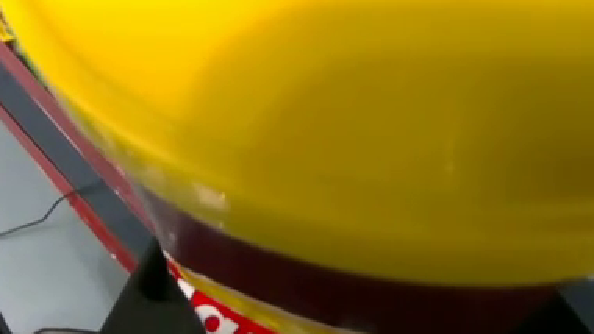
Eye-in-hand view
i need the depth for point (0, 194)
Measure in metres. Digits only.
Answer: 1.26
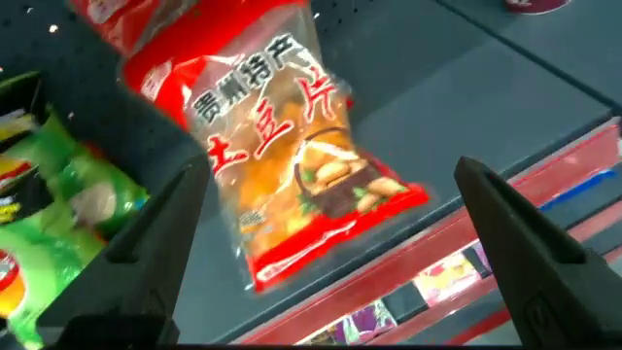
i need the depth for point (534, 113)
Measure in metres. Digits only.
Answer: 0.28
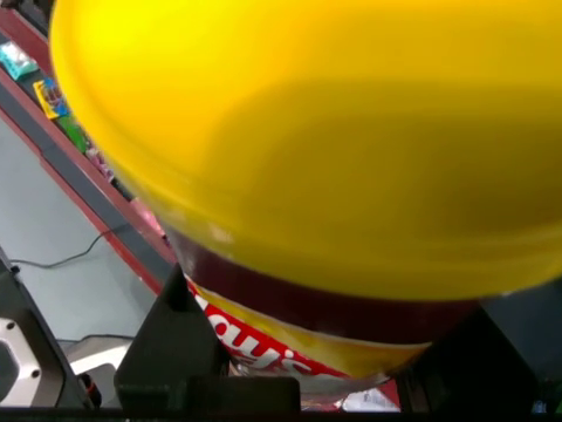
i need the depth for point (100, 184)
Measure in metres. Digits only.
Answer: 0.85
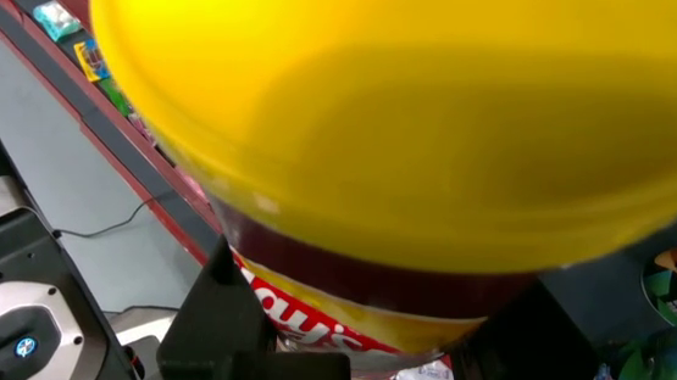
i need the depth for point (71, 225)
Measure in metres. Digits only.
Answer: 1.21
